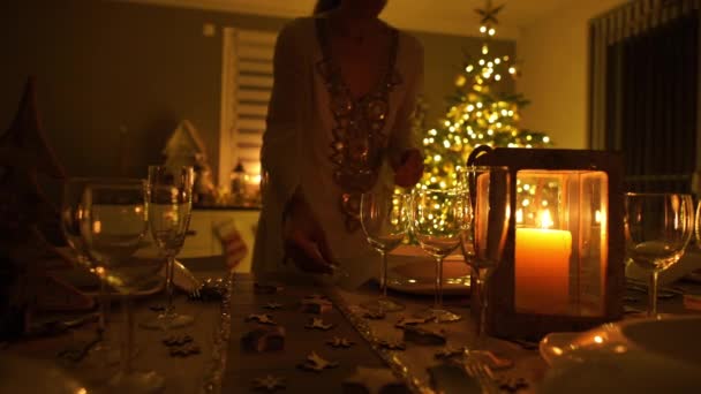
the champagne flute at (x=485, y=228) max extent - 21.4 centimeters
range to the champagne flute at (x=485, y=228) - 93.2 centimeters
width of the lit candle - 7.1 centimeters
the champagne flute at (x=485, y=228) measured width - 4.9 centimeters
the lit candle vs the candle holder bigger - the candle holder
